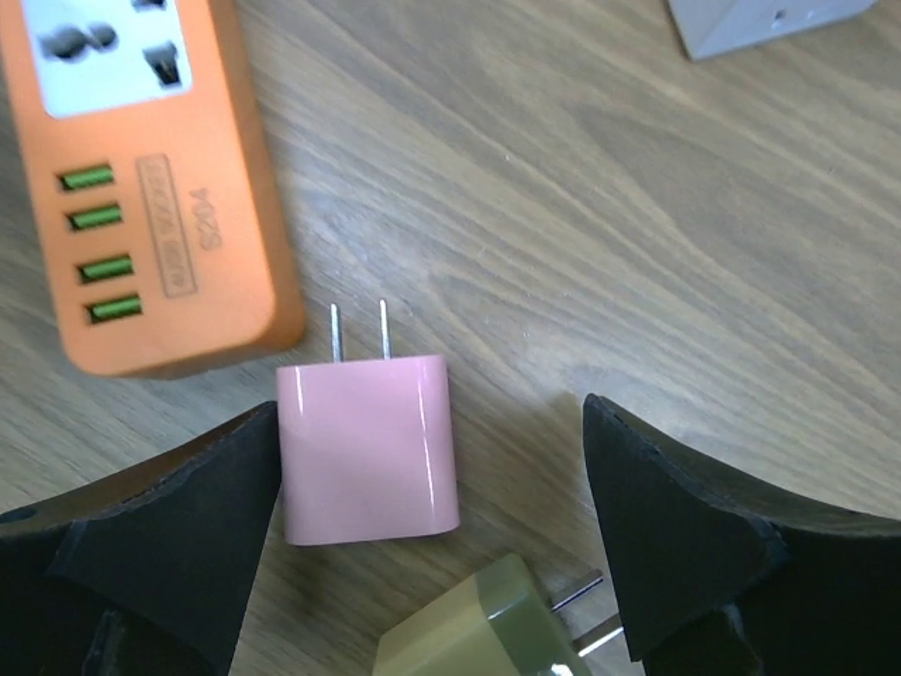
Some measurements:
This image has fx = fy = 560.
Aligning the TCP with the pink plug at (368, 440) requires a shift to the left.
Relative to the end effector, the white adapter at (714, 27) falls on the right.
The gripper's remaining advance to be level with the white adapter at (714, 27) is eight centimetres.
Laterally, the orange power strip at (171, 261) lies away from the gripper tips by six centimetres to the left.
